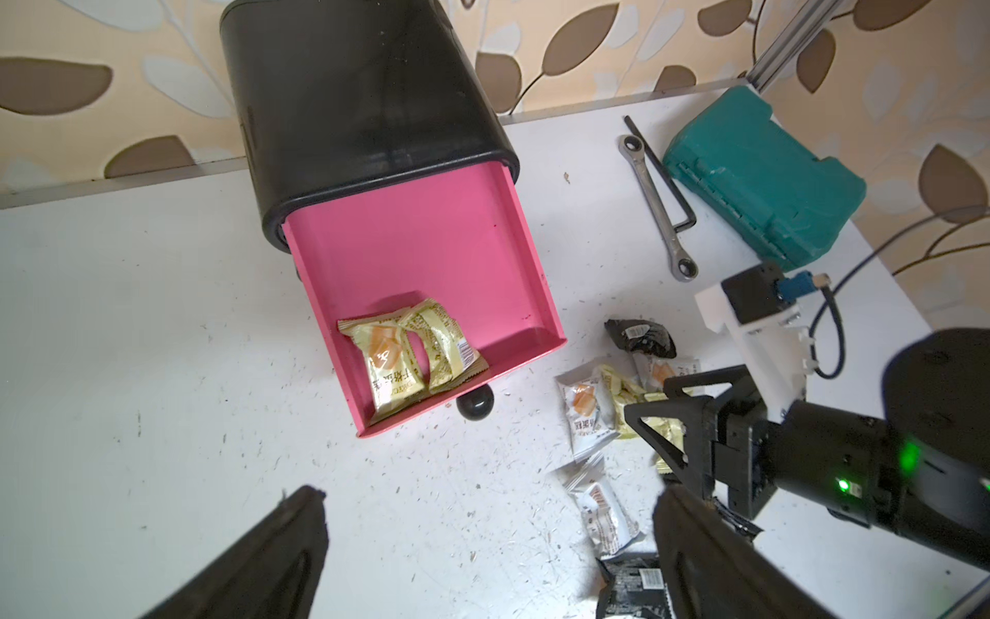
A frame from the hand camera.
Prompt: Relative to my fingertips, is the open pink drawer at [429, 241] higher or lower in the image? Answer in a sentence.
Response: In the image, the open pink drawer at [429, 241] appears higher than the fingertips.

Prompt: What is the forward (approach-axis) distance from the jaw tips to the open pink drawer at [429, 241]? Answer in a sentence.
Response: Along the tool axis, the open pink drawer at [429, 241] sits beyond the tool tip by 22.3 centimetres.

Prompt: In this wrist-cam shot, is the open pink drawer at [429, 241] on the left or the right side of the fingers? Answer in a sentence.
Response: Relative to my fingers, the open pink drawer at [429, 241] is on my left.

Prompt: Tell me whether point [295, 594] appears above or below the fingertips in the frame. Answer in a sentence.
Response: Point [295, 594] appears below the fingertips in the frame.

